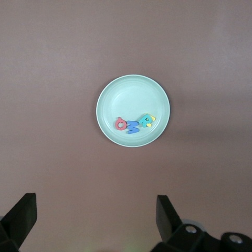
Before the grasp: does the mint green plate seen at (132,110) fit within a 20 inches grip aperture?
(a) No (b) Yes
b
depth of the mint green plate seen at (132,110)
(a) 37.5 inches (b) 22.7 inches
b
